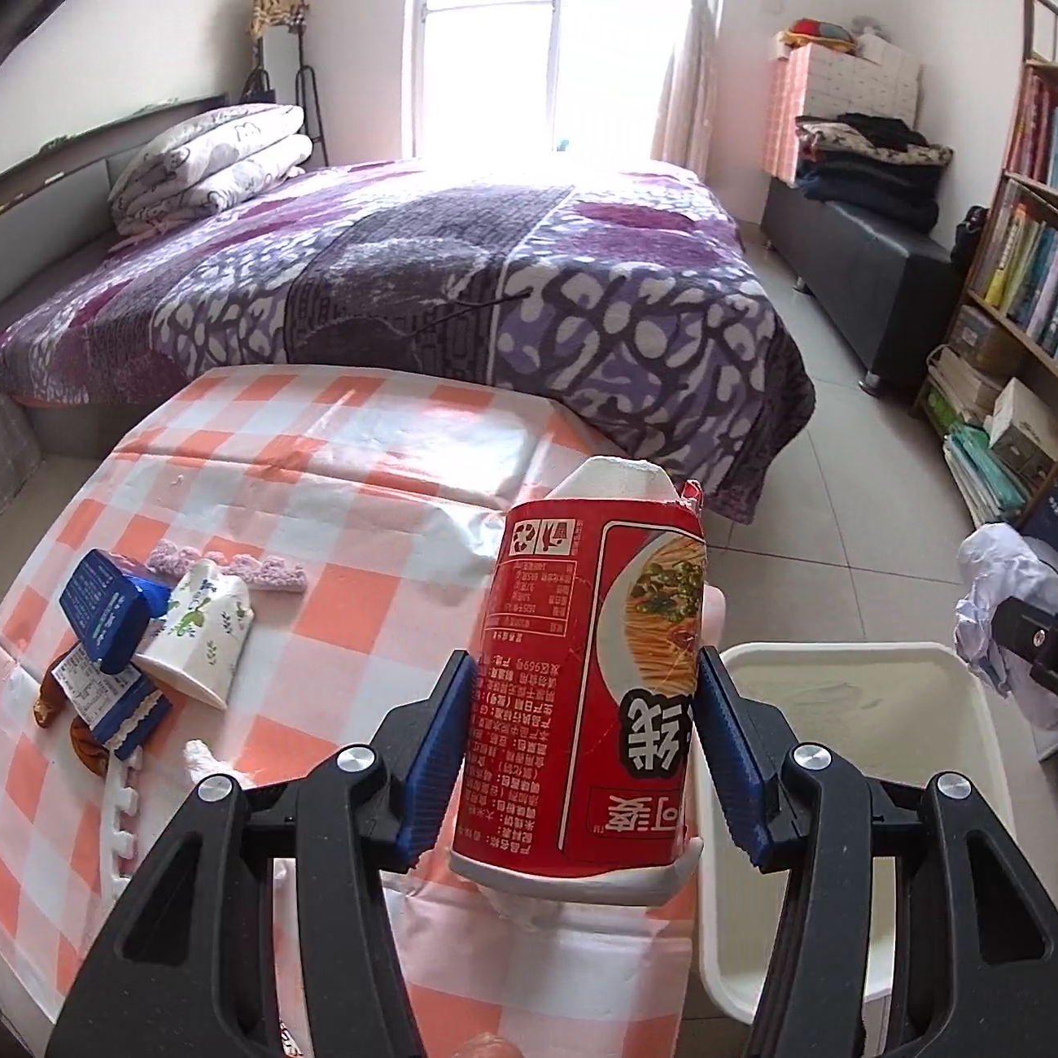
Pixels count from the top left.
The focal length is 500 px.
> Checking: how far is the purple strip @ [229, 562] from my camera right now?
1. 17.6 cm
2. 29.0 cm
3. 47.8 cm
2. 29.0 cm
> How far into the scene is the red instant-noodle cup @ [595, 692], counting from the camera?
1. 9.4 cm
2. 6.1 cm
1. 9.4 cm
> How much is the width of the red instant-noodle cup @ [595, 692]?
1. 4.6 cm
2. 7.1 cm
1. 4.6 cm
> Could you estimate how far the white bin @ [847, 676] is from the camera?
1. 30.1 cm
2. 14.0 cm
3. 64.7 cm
1. 30.1 cm
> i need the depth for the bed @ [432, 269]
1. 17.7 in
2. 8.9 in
1. 17.7 in
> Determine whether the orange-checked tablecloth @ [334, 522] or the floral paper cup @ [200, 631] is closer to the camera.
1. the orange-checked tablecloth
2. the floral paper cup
2. the floral paper cup
